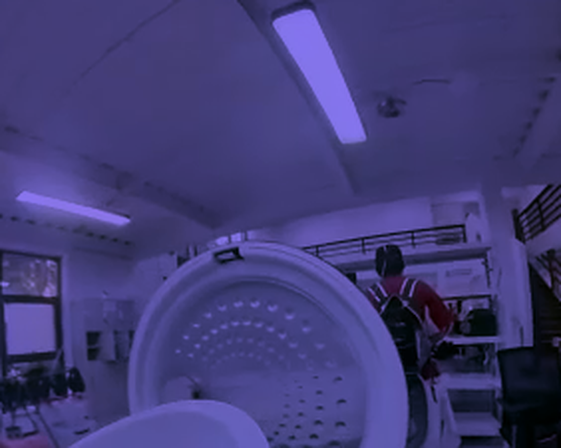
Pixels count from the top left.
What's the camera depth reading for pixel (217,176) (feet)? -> 11.0 feet.
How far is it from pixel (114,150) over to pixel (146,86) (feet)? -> Around 2.8 feet, point to point.
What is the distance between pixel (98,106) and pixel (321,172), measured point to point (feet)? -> approx 7.3 feet
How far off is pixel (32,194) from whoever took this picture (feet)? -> Maybe 7.5 feet.
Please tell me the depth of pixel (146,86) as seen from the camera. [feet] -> Depth: 6.8 feet.
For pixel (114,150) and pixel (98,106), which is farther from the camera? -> Pixel (114,150), it's more distant.
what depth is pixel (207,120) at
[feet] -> 8.2 feet, roughly.
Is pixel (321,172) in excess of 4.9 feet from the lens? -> Yes.
